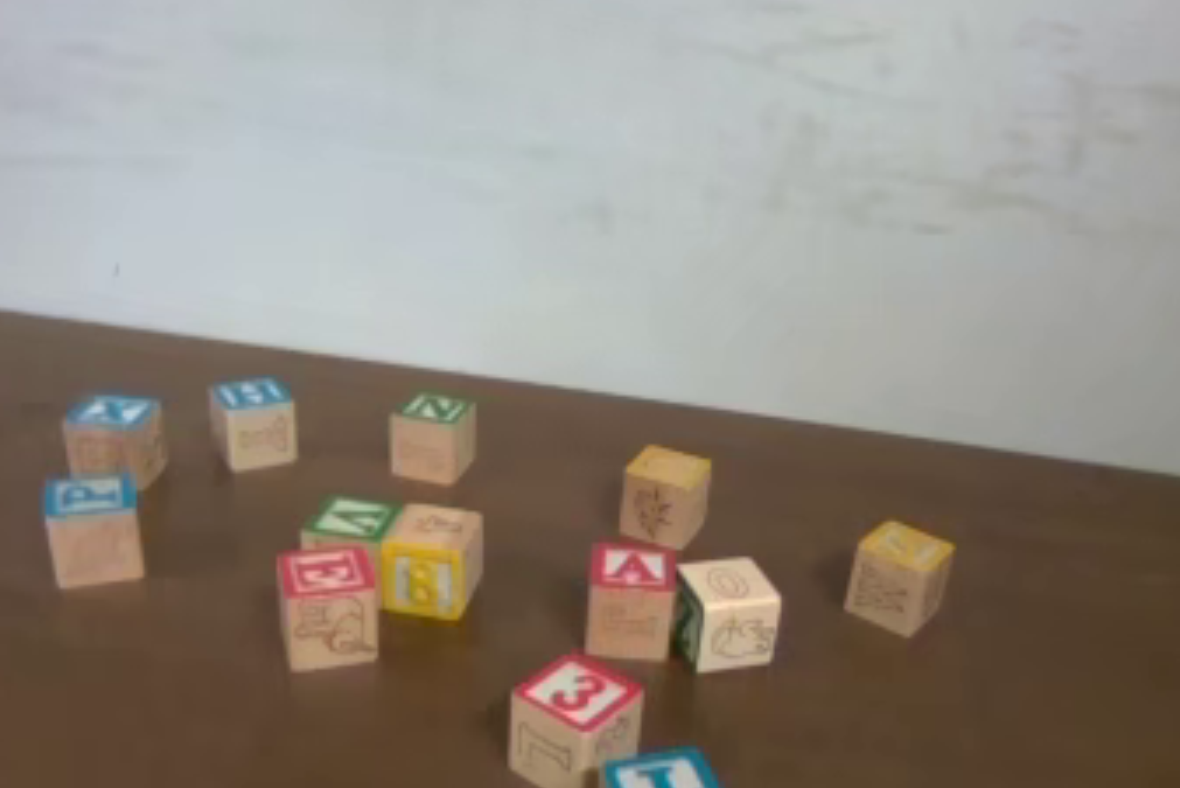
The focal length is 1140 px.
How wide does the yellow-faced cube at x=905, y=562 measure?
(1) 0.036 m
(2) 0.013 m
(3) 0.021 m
(1) 0.036 m
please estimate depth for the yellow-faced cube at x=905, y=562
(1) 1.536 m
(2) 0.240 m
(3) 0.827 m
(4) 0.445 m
(4) 0.445 m
